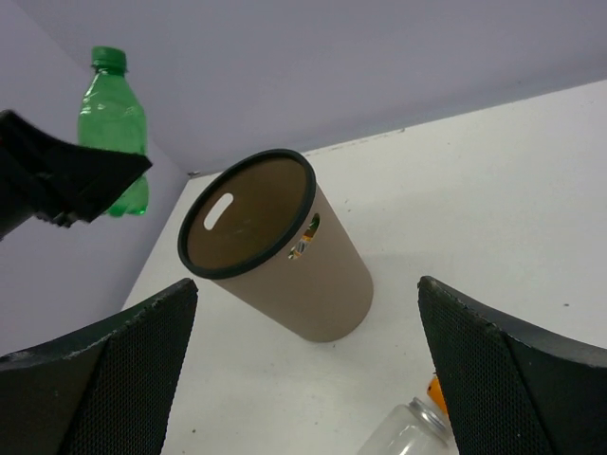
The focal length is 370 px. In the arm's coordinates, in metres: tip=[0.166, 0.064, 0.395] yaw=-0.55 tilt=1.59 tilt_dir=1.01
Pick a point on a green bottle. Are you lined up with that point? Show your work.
Green bottle: at (112, 118)
Where the gripper would land if lowered straight down: (477, 451)
Error right in the image ≈ -0.191 m
Error up in the image ≈ 0.220 m
Image right, in the arm's axes = (cos(yaw), sin(yaw)) = (cos(-0.55), sin(-0.55)) = (0.853, -0.523)
Image up, in the arm's axes = (-sin(yaw), cos(yaw)) = (0.523, 0.853)
Move = error right · image right + error up · image up = -0.191 · (0.853, -0.523) + 0.220 · (0.523, 0.853) = (-0.048, 0.288) m
Goal = tip + move = (0.166, 0.064) + (-0.048, 0.288) = (0.118, 0.352) m
Length of the move = √((-0.048)² + 0.288²) = 0.292 m
Lined up (within 0.02 m)? 0.292 ≥ 0.02, so no
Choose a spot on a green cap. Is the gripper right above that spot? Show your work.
Green cap: at (106, 57)
Where the gripper would land if lowered straight down: (477, 451)
Error right in the image ≈ -0.181 m
Error up in the image ≈ 0.267 m
Image right, in the arm's axes = (cos(yaw), sin(yaw)) = (cos(-0.55), sin(-0.55)) = (0.853, -0.523)
Image up, in the arm's axes = (-sin(yaw), cos(yaw)) = (0.523, 0.853)
Move = error right · image right + error up · image up = -0.181 · (0.853, -0.523) + 0.267 · (0.523, 0.853) = (-0.015, 0.322) m
Goal = tip + move = (0.166, 0.064) + (-0.015, 0.322) = (0.151, 0.386) m
Length of the move = √((-0.015)² + 0.322²) = 0.322 m
Lined up (within 0.02 m)? 0.322 ≥ 0.02, so no
